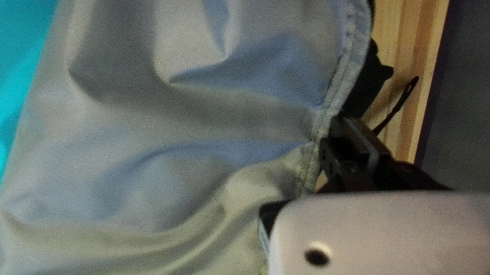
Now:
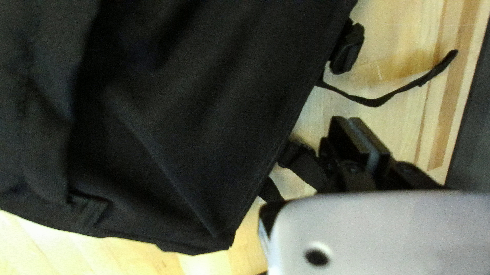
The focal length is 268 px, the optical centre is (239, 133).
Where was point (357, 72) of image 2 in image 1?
hidden
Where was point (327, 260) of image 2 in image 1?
on the gripper
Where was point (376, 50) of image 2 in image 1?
hidden
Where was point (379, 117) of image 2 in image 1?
hidden
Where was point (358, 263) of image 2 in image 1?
on the gripper
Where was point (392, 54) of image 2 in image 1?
hidden
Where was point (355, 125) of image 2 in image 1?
on the gripper
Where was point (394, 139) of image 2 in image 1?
hidden
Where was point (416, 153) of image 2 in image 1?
hidden
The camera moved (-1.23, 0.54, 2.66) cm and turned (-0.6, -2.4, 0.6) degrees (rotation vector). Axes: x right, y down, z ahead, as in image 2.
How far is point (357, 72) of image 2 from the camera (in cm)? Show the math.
Same point in image 1: hidden, so can't triangulate
Estimated depth: about 28.0 cm
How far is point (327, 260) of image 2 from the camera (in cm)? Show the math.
Same point in image 1: it moves with the camera, so can't triangulate
Estimated depth: about 6.7 cm
